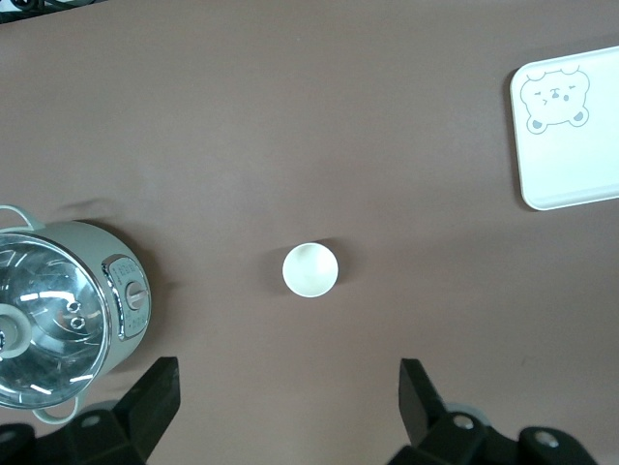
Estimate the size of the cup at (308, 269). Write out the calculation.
Physical size ≈ 8.0 cm
Opposite edges: (282, 269), (338, 269)
Apparent size = 338 − 282 = 56 px
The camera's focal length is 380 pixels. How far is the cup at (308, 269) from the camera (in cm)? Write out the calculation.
Depth = focal length × physical size / apparent size = 380 × 8.0 / 56 = 54.3 cm
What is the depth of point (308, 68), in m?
0.571
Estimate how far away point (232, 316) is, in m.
0.622
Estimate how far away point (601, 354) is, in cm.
61.2
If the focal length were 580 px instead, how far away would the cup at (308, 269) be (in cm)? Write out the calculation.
Depth = focal length × physical size / apparent size = 580 × 8.0 / 56 = 82.9 cm
